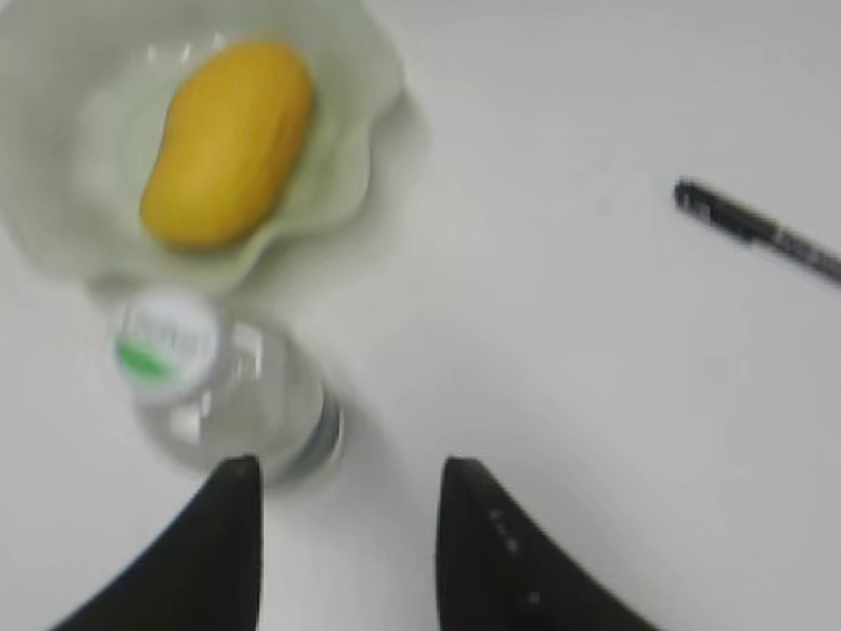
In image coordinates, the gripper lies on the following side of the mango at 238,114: right.
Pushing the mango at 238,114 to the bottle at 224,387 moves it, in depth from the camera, closer
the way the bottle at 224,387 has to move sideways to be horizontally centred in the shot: right.
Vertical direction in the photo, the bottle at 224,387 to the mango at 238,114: up.
